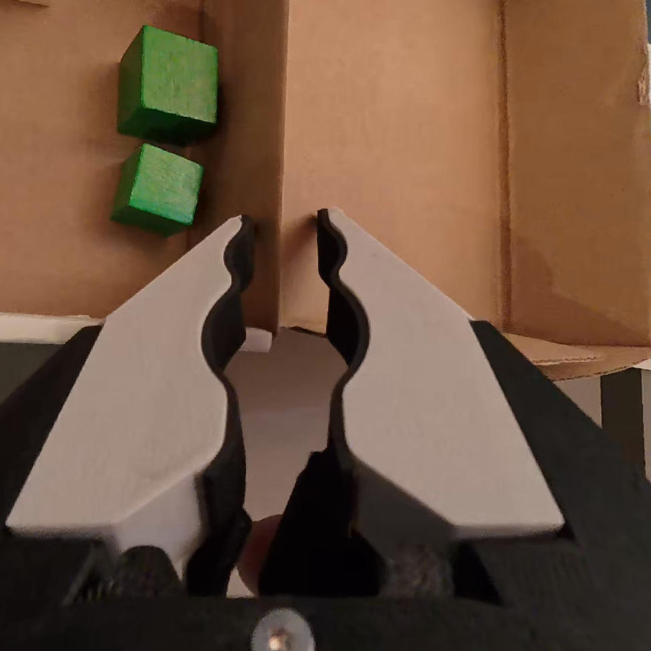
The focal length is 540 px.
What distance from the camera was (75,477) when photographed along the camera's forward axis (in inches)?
2.70

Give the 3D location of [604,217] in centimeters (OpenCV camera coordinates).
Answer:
(9.7, -3.9, 19.2)

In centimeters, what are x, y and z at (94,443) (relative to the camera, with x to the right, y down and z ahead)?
(-3.1, 1.5, 7.3)

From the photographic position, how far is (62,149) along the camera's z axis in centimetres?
15.2

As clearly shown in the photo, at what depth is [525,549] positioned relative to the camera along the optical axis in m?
0.066

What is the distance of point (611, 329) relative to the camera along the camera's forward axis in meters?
0.193

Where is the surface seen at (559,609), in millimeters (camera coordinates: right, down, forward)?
(24, 29, 61)

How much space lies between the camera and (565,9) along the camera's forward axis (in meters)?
0.197

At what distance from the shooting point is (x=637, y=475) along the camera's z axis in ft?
0.245

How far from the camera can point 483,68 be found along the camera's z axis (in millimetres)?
205

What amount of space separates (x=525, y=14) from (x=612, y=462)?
0.196m

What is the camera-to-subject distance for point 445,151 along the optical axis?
0.192 meters

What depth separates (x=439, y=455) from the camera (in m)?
0.075
